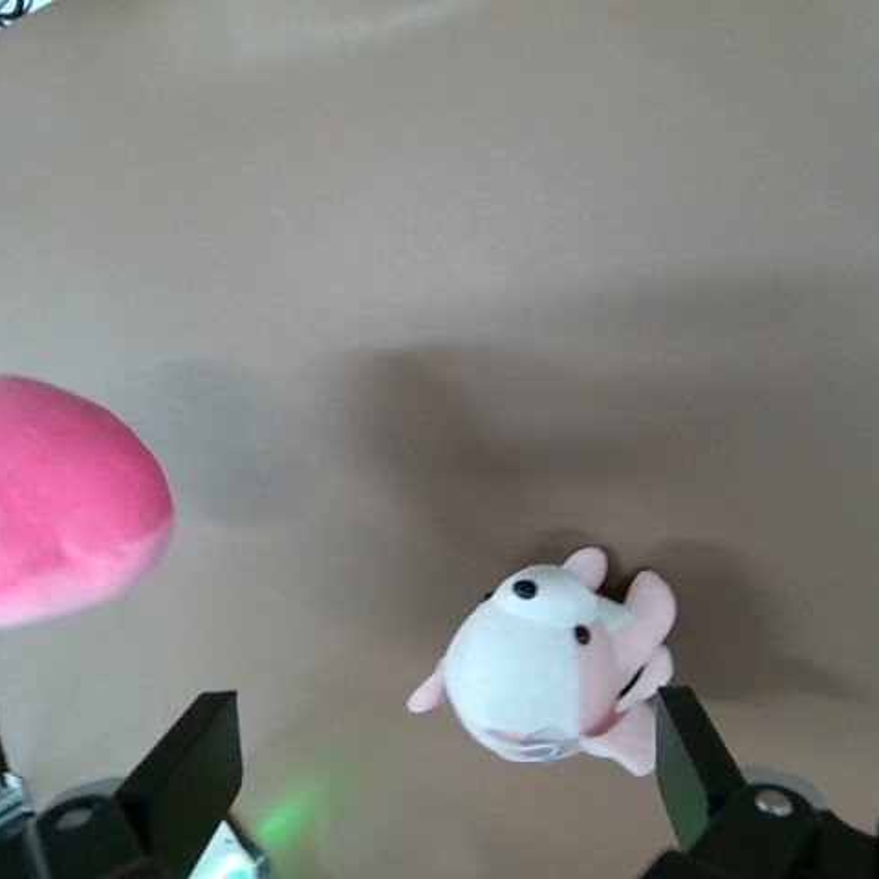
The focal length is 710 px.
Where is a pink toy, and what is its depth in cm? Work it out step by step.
Location: (550, 672)
Endpoints: (526, 761), (562, 564)
Apparent size = √((562 − 526)² + (761 − 564)²) = 200 px
Actual size ≈ 11.2 cm
Depth = focal length × actual size / apparent size = 710 × 11.2 / 200 = 39.8 cm
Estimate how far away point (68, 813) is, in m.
0.102
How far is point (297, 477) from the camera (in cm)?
68.2
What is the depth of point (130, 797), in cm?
11.4
